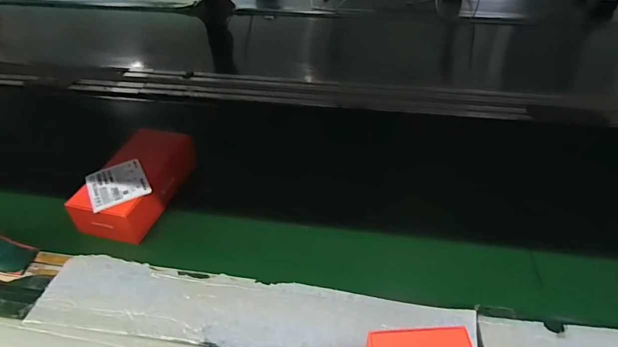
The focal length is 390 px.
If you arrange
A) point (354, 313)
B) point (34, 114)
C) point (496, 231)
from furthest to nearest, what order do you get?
point (34, 114)
point (496, 231)
point (354, 313)

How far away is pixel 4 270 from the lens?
0.485 m

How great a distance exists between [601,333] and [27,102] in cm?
139.7

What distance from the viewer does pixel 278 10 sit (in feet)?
4.565

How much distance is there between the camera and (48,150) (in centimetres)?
127.5

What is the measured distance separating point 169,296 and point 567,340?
0.435 meters

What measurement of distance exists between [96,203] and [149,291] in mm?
139

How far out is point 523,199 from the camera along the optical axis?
2.610 feet

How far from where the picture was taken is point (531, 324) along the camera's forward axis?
1.387ft

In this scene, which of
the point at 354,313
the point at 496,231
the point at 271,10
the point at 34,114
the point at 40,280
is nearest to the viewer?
the point at 354,313

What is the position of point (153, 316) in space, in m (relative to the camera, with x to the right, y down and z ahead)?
(-0.174, 0.160, 0.439)

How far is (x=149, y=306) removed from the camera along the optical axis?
44.7cm

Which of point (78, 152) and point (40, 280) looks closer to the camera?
point (40, 280)

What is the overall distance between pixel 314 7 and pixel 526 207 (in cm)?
89.7

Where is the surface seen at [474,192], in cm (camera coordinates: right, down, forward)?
(35.9, 4.2, 85.0)

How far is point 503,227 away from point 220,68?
1.013m

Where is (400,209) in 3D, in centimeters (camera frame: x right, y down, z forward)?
(21.3, 8.5, 92.0)

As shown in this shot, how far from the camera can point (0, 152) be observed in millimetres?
1061

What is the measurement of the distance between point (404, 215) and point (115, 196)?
0.625 m

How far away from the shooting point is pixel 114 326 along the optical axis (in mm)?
428

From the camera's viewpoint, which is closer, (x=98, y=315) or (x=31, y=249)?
(x=98, y=315)

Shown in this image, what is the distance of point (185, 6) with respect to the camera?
124.0cm

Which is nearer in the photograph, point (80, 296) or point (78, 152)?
point (80, 296)
